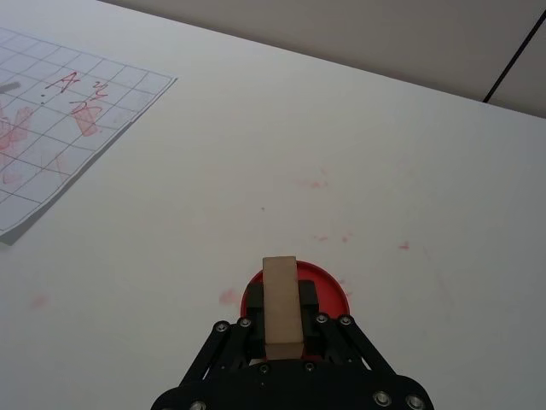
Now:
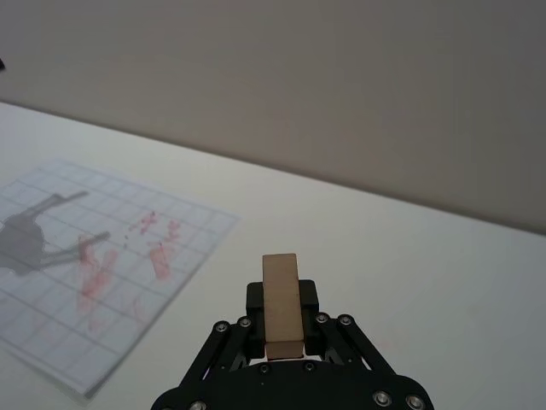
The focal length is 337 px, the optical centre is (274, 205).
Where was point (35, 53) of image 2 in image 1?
out of view
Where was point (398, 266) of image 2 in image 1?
[342, 124]
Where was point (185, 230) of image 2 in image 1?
[113, 89]
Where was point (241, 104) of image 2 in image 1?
out of view
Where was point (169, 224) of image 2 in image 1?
[94, 83]
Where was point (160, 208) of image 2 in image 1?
[83, 68]
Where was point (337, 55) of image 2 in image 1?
out of view
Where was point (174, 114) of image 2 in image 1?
out of view
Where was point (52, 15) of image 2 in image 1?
out of view
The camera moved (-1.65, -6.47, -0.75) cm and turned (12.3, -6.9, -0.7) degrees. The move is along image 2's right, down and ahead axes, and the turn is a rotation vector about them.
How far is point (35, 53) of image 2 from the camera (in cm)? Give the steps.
In image 1: out of view, so can't triangulate
Estimated depth ≈ 44.8 cm
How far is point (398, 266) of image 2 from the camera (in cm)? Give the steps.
In image 1: (342, 124)
Lens distortion: small
Without the rotation = (342, 124) rotated by (-12.3, 6.9, 0.7) degrees = (384, 198)
Shift in y = 198 - 266 = -68 px
Pixels from centre = 198 - 205 = -7 px
Depth = (focal length · move down - pixels from centre · move ahead) / shift = (337 · (-6.47) - (-7) · (-0.75)) / (-68) = (-2180.39 - 5.25) / (-68) = -2185.64 / (-68) = 32.1 cm
